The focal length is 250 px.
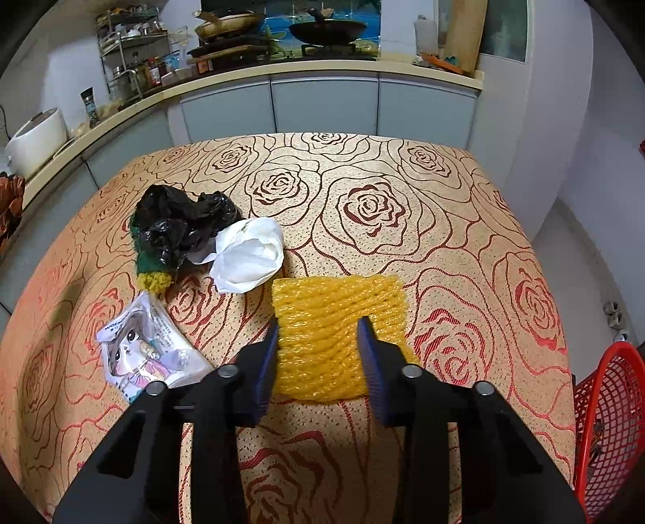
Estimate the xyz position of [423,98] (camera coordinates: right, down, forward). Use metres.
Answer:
(0.353, -0.572, 0.663)

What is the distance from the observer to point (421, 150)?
29.7cm

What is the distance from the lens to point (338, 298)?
122 millimetres

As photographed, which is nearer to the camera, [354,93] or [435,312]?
[435,312]

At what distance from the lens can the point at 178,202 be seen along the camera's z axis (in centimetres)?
13.5

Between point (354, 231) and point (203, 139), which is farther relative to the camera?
point (203, 139)

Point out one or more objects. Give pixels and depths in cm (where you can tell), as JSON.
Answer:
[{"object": "red basket", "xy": [609, 415]}, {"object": "yellow foam net", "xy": [339, 306]}, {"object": "white bag", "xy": [248, 254], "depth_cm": 11.7}]

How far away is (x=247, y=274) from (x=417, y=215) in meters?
0.16

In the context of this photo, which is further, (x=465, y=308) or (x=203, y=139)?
(x=203, y=139)

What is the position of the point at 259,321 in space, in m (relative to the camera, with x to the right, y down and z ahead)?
(-0.037, 0.034, 0.145)

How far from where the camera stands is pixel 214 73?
65.6cm

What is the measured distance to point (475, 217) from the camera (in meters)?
0.20

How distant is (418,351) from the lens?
0.13 meters

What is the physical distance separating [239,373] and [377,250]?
13.2 centimetres

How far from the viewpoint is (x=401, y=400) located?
6.7cm

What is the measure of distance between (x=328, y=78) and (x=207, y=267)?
0.78 metres

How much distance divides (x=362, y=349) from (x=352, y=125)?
85.1 centimetres

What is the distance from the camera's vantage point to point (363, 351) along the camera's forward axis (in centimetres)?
10.2
